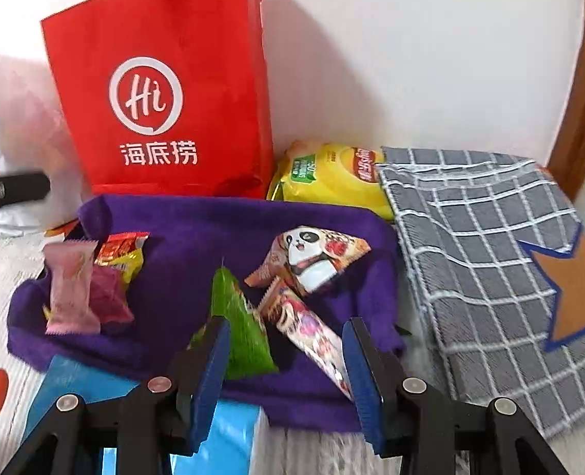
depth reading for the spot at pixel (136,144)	29.5 cm
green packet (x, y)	(239,321)
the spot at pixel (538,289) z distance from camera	24.2 cm
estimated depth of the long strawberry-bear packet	21.2 cm
